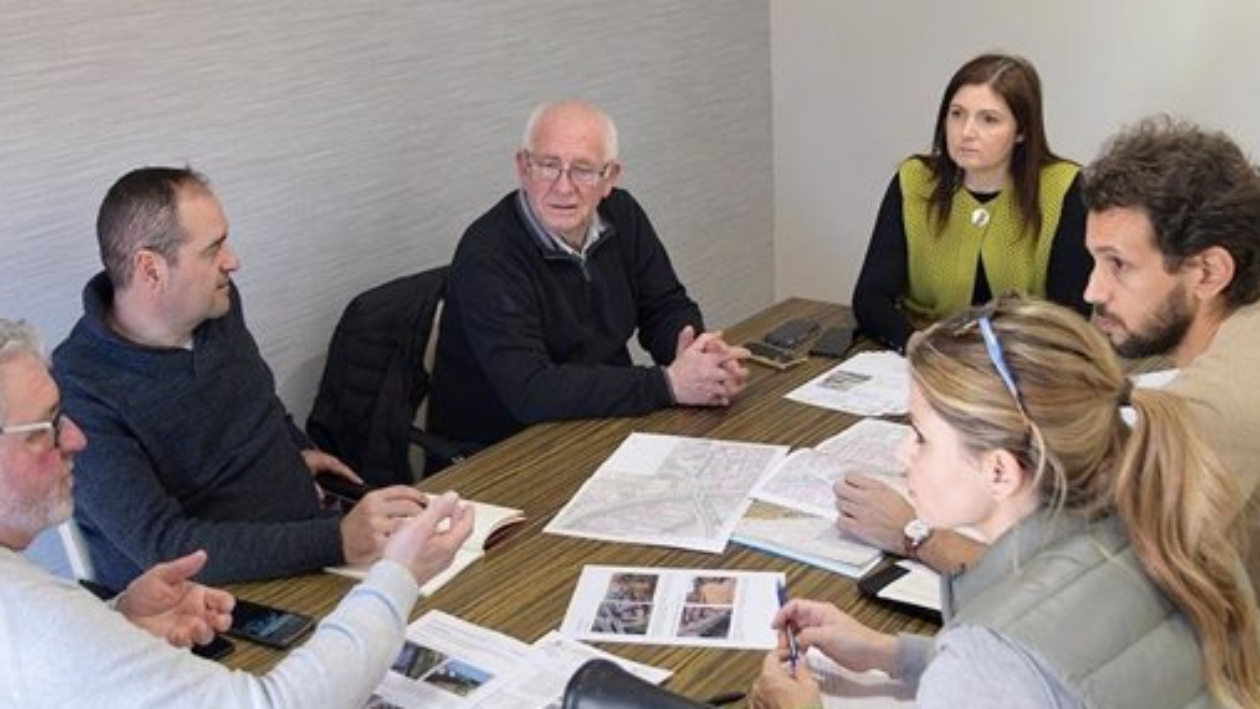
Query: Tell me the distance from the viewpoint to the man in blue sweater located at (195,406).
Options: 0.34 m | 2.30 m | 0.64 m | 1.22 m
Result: 2.30 m
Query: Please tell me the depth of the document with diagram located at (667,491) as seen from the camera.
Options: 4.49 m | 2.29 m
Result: 2.29 m
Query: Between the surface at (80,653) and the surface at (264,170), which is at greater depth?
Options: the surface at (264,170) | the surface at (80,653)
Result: the surface at (264,170)
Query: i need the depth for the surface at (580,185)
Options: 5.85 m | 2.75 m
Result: 2.75 m
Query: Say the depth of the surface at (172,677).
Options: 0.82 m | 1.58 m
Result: 1.58 m
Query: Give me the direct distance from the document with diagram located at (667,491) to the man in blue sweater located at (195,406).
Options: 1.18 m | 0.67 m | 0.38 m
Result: 0.67 m
